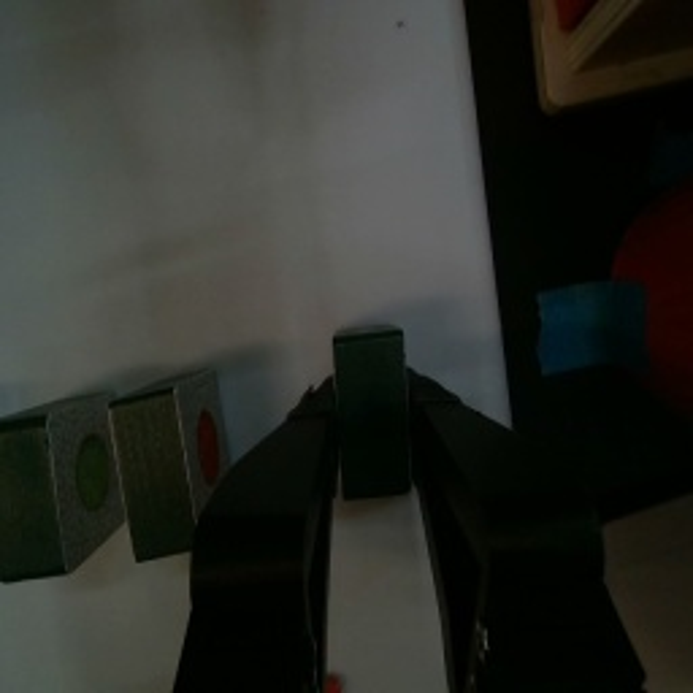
What is the direct line distance between the white board at pixel <242, 190> and the spot at pixel <163, 669> in inches? Roughly is fine.

6 inches

What is the direct line distance between the spot at pixel <282, 28> and the spot at pixel <255, 480> in inches? Roughly is fine.

5 inches

What is the direct line distance between the spot at pixel <401, 55> and the spot at pixel <31, 180> in inches? Roughly is fine.

6 inches

What is the direct line distance between the spot at pixel <523, 545> and the spot at pixel <131, 412> in inches? Roughly is fine.

4 inches

